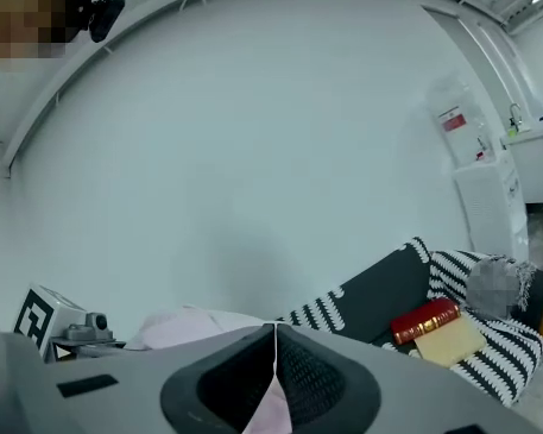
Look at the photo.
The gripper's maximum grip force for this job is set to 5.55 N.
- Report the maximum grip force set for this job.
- The maximum grip force is set to 5.55 N.
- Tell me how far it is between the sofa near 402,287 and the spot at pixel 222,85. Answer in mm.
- Straight line: 1355 mm.
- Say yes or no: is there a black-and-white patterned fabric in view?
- Yes
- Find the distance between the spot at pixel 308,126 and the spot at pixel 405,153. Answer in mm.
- Straight line: 548 mm.
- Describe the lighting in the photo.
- Bright, with a cool tint
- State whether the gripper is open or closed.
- Closed, or nearly so
